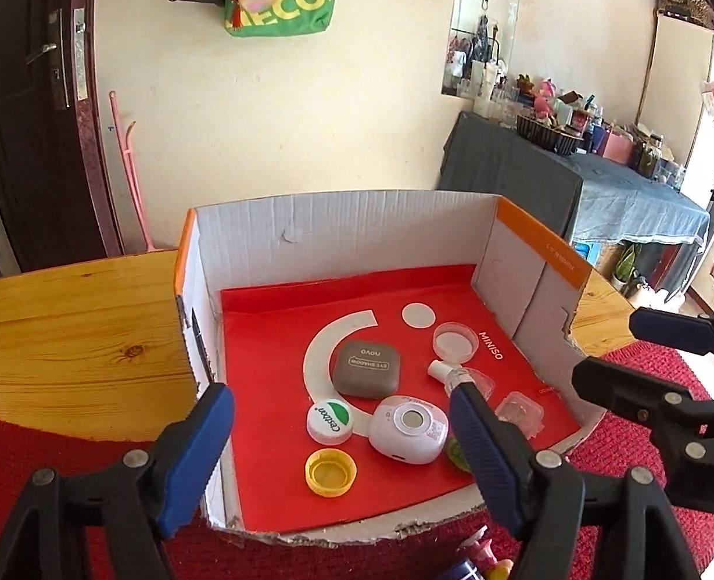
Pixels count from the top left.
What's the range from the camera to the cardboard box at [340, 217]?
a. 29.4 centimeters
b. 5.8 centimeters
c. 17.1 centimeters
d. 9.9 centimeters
a.
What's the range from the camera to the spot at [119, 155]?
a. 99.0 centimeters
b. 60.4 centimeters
a.
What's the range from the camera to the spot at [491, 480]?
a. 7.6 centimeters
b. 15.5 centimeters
a.
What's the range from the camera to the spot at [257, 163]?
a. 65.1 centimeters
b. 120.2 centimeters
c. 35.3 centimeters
b.
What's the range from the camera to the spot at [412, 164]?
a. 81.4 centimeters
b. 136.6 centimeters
b.
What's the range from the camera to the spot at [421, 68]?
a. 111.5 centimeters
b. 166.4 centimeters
a.
